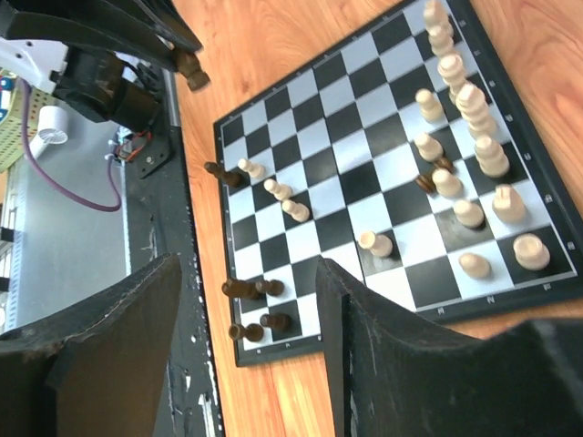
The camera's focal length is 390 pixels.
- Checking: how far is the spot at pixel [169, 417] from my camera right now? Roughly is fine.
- The spot at pixel [169, 417] is at a depth of 41 centimetres.
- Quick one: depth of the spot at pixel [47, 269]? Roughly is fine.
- The estimated depth of the spot at pixel [47, 269] from the camera is 65 centimetres.
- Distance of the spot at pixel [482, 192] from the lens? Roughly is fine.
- Measured from the camera, the spot at pixel [482, 192] is 28 centimetres away.
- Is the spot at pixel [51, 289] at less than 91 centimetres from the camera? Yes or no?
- yes
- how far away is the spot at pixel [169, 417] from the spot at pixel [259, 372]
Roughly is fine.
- The distance of the spot at pixel [259, 372] from the spot at pixel [169, 417] is about 13 centimetres.
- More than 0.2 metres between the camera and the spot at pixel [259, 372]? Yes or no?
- yes
